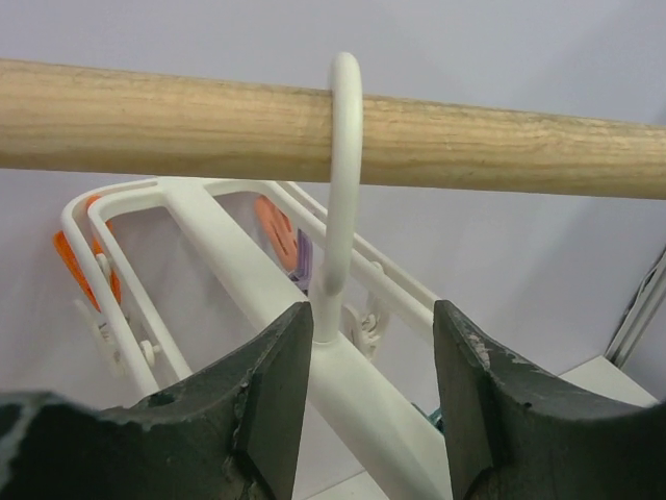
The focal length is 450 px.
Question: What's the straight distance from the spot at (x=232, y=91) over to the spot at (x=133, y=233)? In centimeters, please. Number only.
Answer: 20.9

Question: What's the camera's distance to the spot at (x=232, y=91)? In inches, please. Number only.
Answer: 5.2

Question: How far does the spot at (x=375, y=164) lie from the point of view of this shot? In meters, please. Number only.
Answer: 0.138

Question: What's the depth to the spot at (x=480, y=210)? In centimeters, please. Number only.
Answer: 47.7

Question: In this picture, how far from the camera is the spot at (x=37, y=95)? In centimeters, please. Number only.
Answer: 12.2

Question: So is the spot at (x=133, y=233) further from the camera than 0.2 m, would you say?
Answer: Yes

